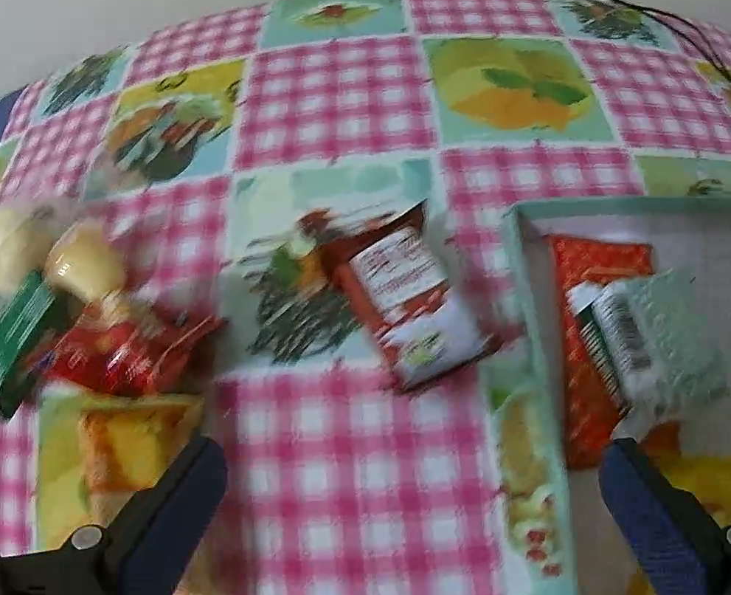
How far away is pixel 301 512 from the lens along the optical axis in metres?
0.179

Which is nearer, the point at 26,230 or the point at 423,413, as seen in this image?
the point at 423,413

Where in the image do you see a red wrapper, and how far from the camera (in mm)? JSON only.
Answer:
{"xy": [116, 352], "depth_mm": 165}

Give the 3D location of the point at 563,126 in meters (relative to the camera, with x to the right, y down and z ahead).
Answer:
(0.124, -0.111, 0.255)

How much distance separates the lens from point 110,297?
0.182m

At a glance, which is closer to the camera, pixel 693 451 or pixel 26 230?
pixel 693 451

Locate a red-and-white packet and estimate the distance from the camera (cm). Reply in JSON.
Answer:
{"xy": [412, 300], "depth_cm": 18.9}

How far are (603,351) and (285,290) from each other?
0.497 feet

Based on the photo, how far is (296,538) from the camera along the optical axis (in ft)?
0.569

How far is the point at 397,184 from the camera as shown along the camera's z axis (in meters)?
0.248

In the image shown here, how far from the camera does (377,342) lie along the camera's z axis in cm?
18.3

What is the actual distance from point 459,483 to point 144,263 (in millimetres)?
206

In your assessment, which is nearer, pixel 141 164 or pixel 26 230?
pixel 26 230

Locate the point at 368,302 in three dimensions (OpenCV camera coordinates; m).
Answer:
(0.001, 0.002, 0.192)

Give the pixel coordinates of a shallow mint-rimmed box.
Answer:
[534, 278]

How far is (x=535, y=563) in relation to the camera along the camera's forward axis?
0.518ft

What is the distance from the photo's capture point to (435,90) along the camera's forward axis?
0.275 m

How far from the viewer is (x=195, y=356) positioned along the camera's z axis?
21.5 cm

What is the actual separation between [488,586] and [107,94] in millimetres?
438

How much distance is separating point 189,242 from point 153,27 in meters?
0.282
